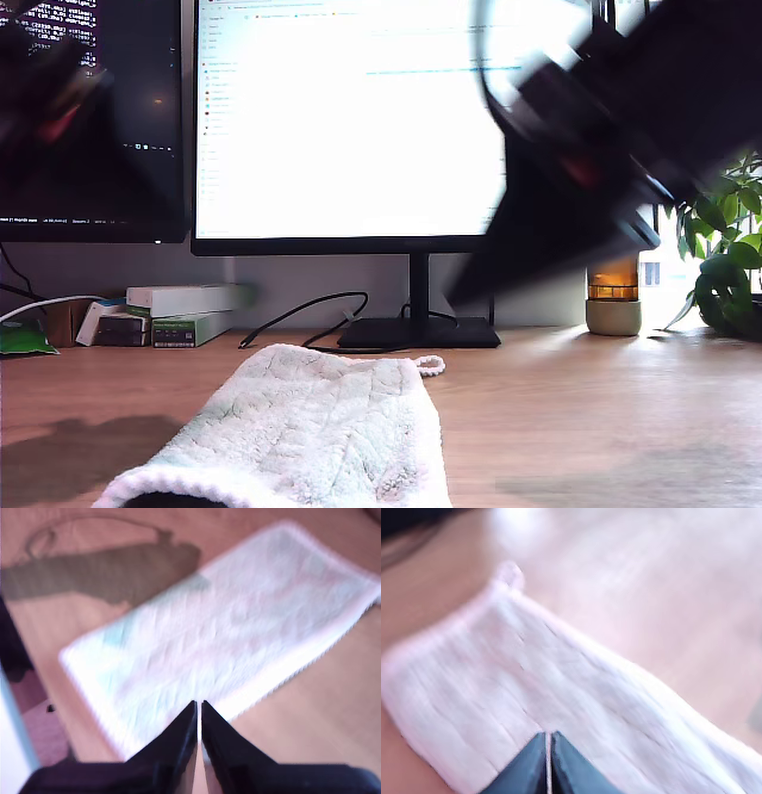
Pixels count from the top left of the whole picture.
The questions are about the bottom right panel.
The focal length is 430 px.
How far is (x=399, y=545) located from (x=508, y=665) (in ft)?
0.585

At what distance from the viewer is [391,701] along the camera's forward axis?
27.5cm

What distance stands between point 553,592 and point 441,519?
0.151 metres

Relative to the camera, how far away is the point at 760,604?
0.377 metres

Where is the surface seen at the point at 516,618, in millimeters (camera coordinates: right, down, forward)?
(-44, -26, 339)

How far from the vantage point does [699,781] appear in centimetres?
25.9

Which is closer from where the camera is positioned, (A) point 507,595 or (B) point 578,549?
(A) point 507,595

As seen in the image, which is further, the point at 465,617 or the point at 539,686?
the point at 465,617

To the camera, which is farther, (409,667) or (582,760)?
(409,667)

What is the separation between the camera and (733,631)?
352mm

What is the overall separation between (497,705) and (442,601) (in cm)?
11.4

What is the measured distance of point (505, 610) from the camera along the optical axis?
1.128ft

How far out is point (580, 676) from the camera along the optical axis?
30.5cm

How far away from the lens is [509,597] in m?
0.355

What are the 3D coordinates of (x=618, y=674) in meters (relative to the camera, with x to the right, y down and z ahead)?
(0.033, 0.017, 0.310)

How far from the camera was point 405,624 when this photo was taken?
0.322m

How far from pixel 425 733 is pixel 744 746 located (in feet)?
0.662
